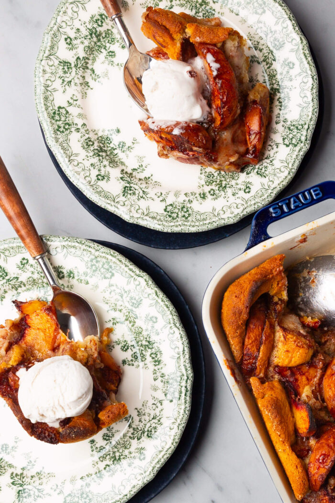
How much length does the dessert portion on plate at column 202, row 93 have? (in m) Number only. 0.132
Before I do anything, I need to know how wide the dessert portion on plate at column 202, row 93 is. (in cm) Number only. 9.0
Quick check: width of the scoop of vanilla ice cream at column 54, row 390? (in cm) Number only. 5.5
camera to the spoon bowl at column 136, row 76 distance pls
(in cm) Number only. 53.1
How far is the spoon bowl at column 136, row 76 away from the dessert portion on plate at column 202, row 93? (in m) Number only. 0.063
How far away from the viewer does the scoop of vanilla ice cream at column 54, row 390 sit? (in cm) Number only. 47.3
